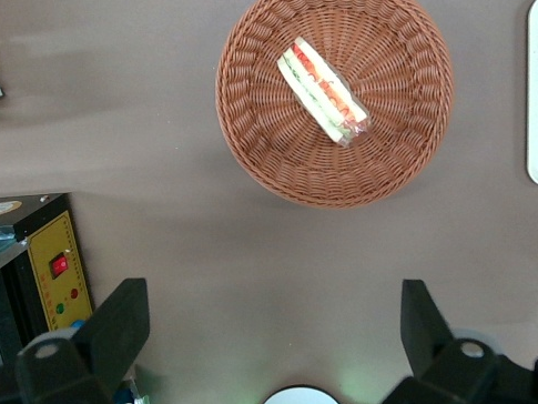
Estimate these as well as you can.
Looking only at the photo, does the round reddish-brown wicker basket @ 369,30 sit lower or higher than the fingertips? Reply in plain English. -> In the photo, the round reddish-brown wicker basket @ 369,30 appears higher than the fingertips.
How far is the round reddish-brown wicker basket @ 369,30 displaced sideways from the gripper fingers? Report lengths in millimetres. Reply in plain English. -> Measured sideways from the fingers, the position of the round reddish-brown wicker basket @ 369,30 is 91 mm to the right.
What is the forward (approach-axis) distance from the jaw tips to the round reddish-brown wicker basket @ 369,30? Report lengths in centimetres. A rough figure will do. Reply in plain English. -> To be level with the round reddish-brown wicker basket @ 369,30, the gripper must still advance 41 cm.
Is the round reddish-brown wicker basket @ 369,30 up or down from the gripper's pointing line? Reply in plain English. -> In the gripper frame, the vertical direction toward the round reddish-brown wicker basket @ 369,30 is up.
